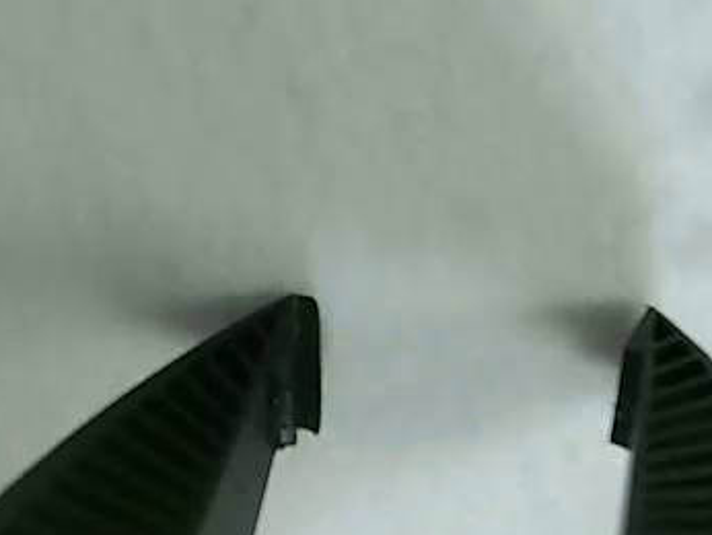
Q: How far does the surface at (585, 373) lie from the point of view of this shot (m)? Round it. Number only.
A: 0.12
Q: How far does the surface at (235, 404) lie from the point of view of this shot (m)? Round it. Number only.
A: 0.11
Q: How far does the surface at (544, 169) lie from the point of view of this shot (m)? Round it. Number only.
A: 0.12
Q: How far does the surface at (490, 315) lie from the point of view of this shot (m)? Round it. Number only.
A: 0.12
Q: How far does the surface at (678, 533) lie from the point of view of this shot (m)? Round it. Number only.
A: 0.09
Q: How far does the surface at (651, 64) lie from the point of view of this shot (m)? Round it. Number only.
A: 0.11
